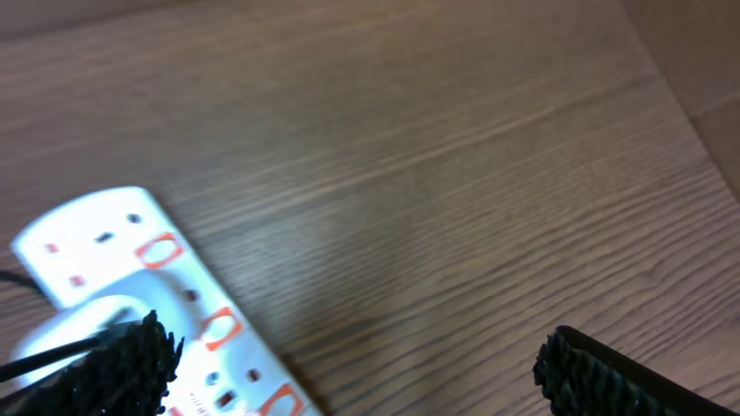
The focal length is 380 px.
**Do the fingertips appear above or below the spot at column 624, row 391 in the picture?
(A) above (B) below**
A

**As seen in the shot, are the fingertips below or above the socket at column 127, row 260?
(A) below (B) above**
A

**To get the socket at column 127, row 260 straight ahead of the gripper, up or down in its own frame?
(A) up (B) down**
B

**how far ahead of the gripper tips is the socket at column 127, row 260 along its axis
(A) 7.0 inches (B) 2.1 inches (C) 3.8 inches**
C

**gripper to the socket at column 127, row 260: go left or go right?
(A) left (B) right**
A

